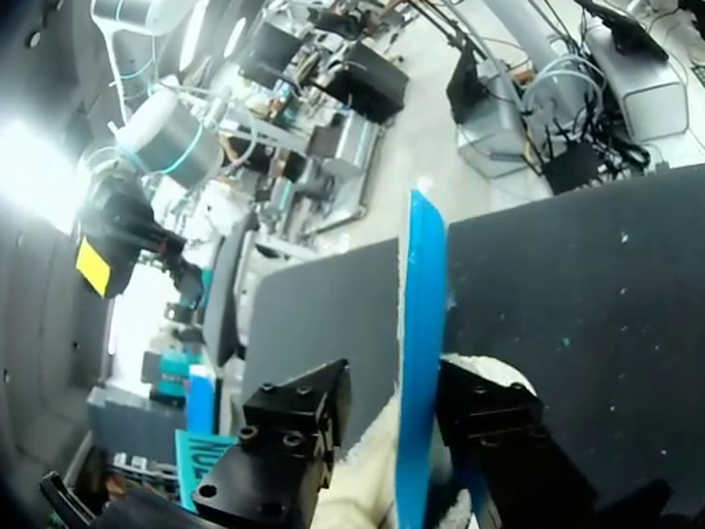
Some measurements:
Compared with point <495, 436>, point <505, 234> is farther from the lens by 10.9 cm.
The estimated distance from point <315, 423> to point <362, 114> is 226.6 cm.
Of point <315, 423> and point <362, 114>, the lower depth value goes to point <315, 423>.
The estimated depth of point <572, 441> from the camera is 9.5 cm.
In the real scene, point <505, 234> and point <224, 125> are separated by 217.6 cm, point to point.
